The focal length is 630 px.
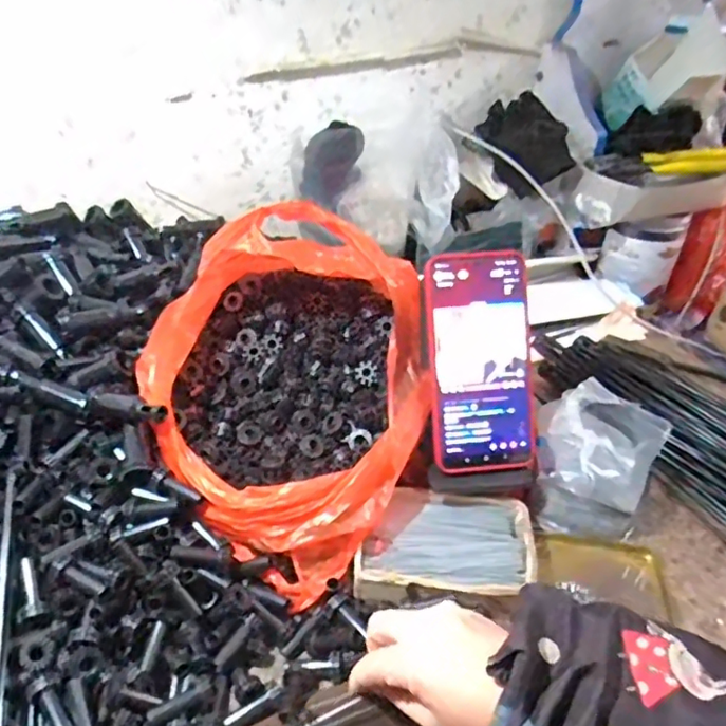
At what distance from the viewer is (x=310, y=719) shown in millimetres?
364

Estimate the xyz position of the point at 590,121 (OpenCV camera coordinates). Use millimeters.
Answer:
(273, -291, 770)

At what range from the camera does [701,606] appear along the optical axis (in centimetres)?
46.3

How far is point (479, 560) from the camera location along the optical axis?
460 millimetres

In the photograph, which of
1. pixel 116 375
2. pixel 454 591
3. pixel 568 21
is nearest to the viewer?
pixel 454 591

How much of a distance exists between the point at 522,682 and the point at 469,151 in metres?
0.698

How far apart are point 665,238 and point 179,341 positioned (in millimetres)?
606

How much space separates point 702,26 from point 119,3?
0.654 m

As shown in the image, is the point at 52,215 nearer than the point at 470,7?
Yes

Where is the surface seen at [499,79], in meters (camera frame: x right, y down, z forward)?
(0.170, -0.352, 0.798)

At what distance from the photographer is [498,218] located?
2.569 ft

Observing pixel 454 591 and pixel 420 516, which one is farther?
pixel 420 516

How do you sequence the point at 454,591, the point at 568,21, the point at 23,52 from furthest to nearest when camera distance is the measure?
1. the point at 568,21
2. the point at 23,52
3. the point at 454,591

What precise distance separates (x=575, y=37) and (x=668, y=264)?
30.9 cm

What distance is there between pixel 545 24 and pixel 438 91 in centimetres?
15.7

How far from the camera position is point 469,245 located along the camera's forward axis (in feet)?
2.430

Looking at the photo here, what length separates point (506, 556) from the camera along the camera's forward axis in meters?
0.465

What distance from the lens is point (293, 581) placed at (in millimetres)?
441

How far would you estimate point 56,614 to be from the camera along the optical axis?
15.31 inches

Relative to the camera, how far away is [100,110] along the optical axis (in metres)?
0.628

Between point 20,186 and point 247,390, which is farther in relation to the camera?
point 20,186

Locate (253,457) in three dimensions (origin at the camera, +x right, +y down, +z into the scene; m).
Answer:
(-0.084, 0.072, 0.482)

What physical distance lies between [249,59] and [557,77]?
0.384 meters
